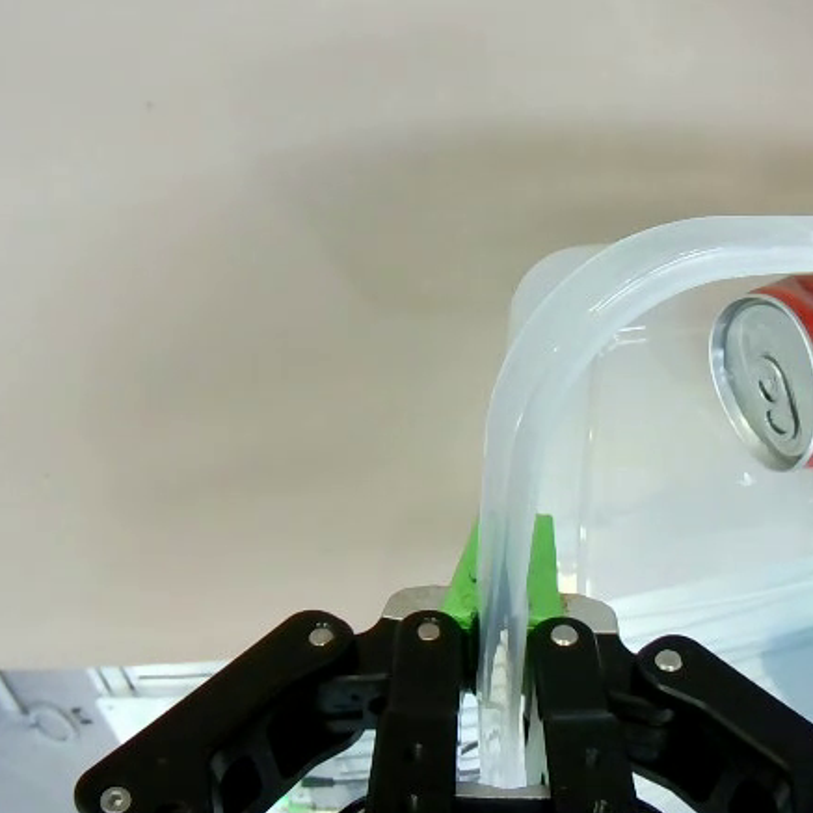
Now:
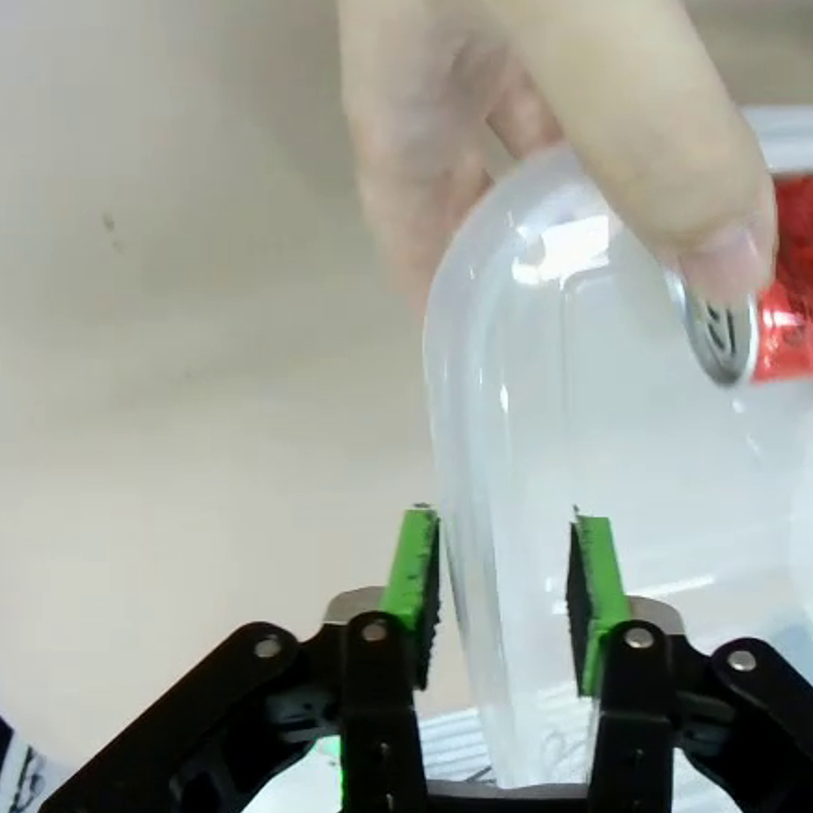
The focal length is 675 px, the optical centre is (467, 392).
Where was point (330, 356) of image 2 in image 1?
[310, 100]
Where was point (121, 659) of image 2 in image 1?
[17, 506]
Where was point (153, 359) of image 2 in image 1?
[118, 92]
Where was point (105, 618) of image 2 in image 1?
[6, 442]
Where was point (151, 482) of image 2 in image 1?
[85, 248]
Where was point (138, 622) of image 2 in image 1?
[41, 450]
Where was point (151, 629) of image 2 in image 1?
[55, 463]
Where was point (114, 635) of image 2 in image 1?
[13, 468]
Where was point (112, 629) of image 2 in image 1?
[12, 460]
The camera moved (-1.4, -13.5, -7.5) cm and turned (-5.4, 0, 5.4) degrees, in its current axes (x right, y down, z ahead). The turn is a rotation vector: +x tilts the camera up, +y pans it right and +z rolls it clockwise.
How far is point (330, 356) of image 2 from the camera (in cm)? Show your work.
Match in image 1: (310, 100)
Lens distortion: too large to triangulate
Depth ≈ 34.9 cm
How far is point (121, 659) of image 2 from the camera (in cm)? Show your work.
Match in image 1: (17, 506)
Lens distortion: too large to triangulate
Depth ≈ 43.0 cm
